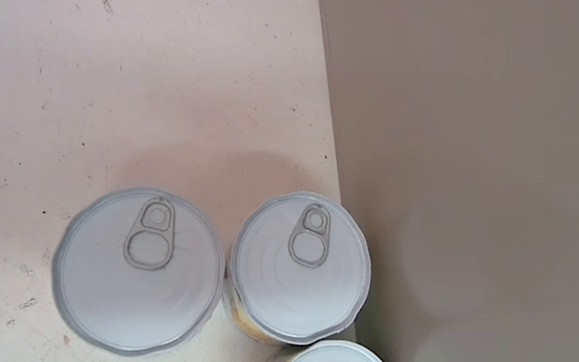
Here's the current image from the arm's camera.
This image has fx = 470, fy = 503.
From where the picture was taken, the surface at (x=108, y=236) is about 0.231 metres away.
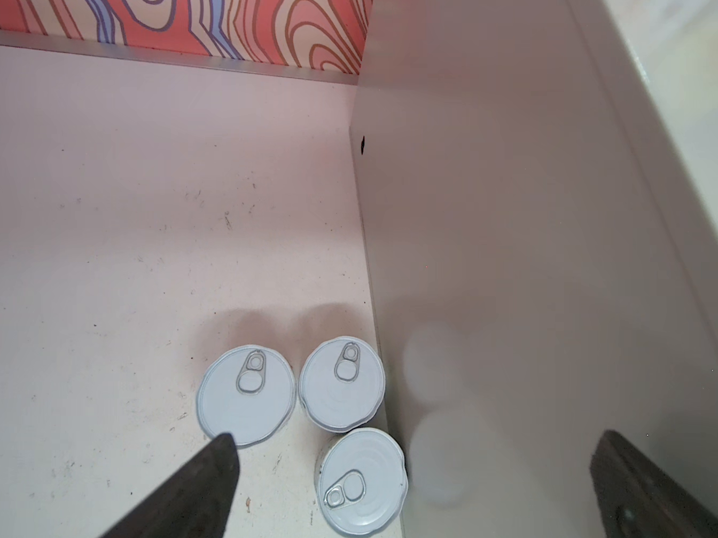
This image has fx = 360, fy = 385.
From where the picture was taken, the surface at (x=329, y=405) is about 0.319 metres away.
